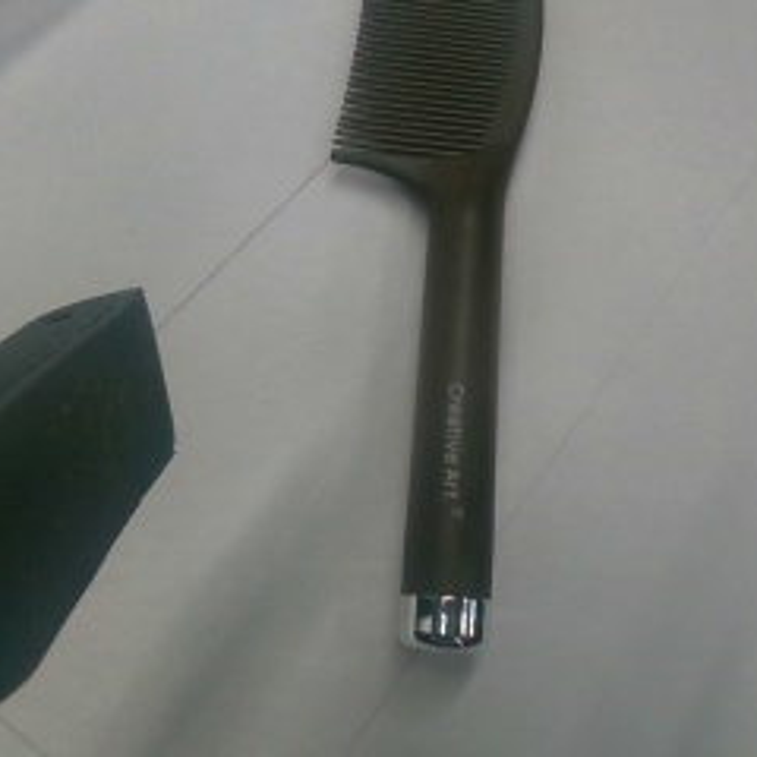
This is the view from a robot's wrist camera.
From the shiny metal end cap at (443, 619), which vertical direction in the image leads to the comb? Say up or down. Answer: up
Does the shiny metal end cap at (443, 619) have a width smaller than 0.022 m? Return a boolean. Answer: true
